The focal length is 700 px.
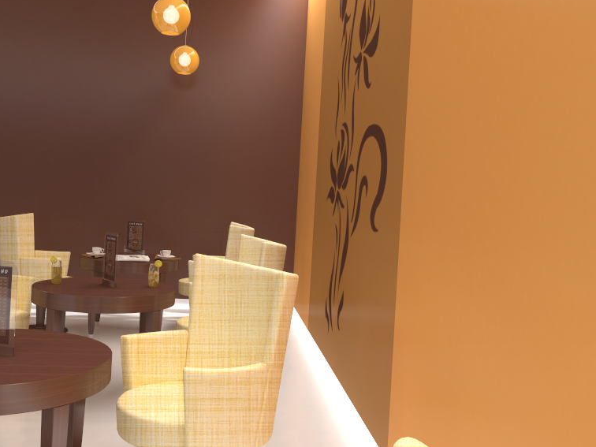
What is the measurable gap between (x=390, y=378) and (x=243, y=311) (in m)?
0.78

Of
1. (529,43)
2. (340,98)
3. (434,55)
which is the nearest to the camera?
(529,43)

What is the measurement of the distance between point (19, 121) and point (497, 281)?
636 centimetres

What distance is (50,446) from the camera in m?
2.22

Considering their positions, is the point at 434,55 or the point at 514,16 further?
the point at 434,55

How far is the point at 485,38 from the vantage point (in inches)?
89.9

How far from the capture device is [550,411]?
174cm

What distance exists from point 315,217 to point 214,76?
2.40 m

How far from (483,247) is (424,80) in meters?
1.01

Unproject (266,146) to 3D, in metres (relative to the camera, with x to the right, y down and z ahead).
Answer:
(-0.35, -0.86, 7.78)

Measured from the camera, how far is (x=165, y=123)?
7607 millimetres

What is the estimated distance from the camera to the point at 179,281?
21.1 ft

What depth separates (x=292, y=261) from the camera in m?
7.86

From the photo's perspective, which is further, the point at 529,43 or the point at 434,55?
the point at 434,55

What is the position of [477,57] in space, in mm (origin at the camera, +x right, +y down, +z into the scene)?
(596, -552, 2347)

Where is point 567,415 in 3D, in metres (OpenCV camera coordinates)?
(0.62, 0.44, 1.66)

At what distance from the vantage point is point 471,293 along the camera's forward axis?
2303 mm

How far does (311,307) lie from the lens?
246 inches

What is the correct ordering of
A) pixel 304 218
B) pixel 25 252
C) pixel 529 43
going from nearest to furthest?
pixel 529 43, pixel 25 252, pixel 304 218

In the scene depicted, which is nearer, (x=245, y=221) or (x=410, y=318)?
(x=410, y=318)

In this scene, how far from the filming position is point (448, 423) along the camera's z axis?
247cm

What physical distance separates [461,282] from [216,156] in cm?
559

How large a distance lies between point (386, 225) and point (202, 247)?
448 cm
